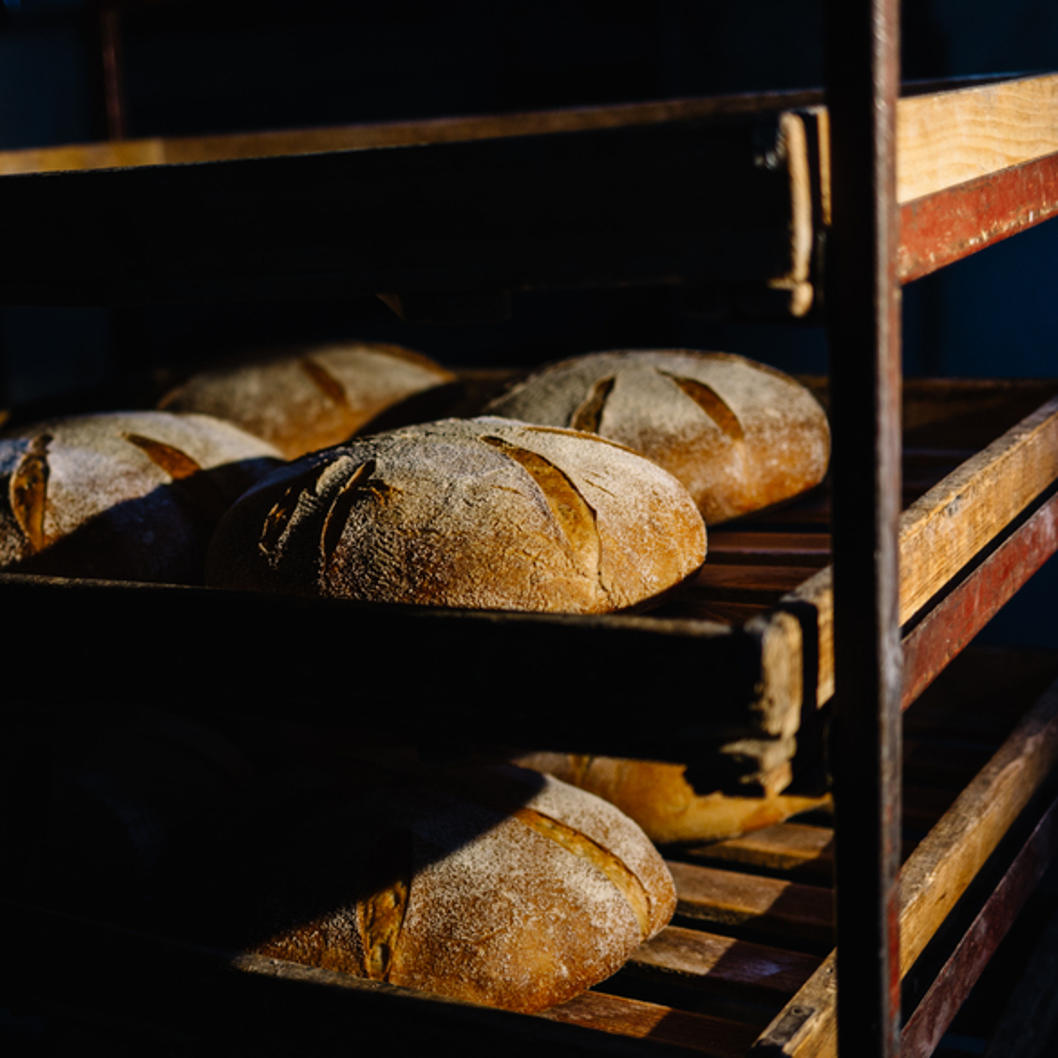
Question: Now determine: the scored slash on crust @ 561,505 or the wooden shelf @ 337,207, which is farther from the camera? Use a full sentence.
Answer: Of the pair the scored slash on crust @ 561,505 and the wooden shelf @ 337,207, the one farther out is the scored slash on crust.

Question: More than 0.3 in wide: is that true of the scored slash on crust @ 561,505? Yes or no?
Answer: yes

